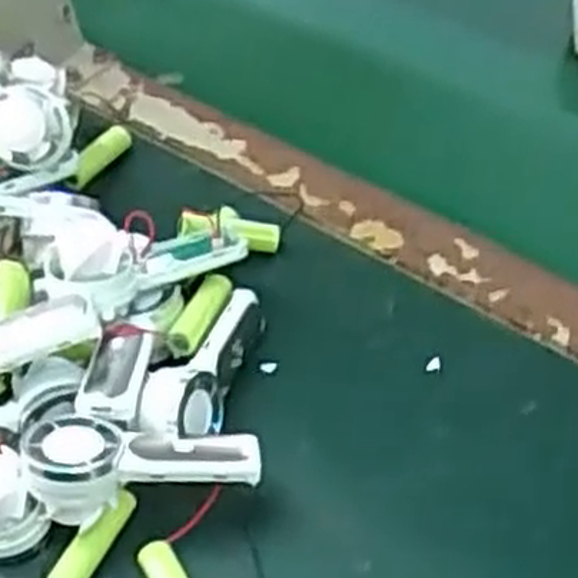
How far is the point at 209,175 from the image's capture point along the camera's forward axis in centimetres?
64.2

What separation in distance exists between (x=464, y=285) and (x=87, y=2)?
46.2 cm

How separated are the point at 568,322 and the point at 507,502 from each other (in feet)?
0.363

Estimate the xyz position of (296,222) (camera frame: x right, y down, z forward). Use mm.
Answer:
(5, -34, 583)

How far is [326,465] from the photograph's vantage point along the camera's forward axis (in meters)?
0.471

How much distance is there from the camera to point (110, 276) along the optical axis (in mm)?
493

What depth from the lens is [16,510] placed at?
0.447m

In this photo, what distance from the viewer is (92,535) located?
17.42 inches

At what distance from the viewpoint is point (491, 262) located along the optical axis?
0.542 m

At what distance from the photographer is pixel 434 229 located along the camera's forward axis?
1.859 feet

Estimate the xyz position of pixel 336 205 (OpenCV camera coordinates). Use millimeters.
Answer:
(26, -44, 590)

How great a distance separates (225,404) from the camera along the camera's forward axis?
1.657 feet

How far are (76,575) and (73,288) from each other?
0.127 metres

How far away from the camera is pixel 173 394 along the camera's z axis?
470 mm

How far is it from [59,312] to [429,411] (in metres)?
0.169

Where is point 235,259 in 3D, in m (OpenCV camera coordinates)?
(-0.026, -0.013, 0.531)
